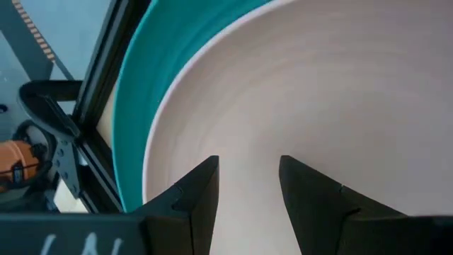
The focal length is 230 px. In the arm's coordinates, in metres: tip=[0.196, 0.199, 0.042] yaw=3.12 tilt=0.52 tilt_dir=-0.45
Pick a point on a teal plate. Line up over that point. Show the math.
Teal plate: pixel (180, 24)
Spot straight below the gripper: (279, 148)
Gap right in the image ≈ -0.054 m
Gap up in the image ≈ 0.079 m
Image right, in the arm's axes = (cos(yaw), sin(yaw)) = (cos(3.12), sin(3.12)) = (-1.000, 0.022)
Image up, in the arm's axes = (-sin(yaw), cos(yaw)) = (-0.022, -1.000)
Move = gap right × image right + gap up × image up = -0.054 × (-1.000, 0.022) + 0.079 × (-0.022, -1.000) = (0.052, -0.080) m
New position = tip + move = (0.196, 0.199) + (0.052, -0.080) = (0.248, 0.119) m
Length of the move = √(0.052² + (-0.080)²) = 0.095 m
Already lined up (within 0.02 m)? 0.095 ≥ 0.02, so no
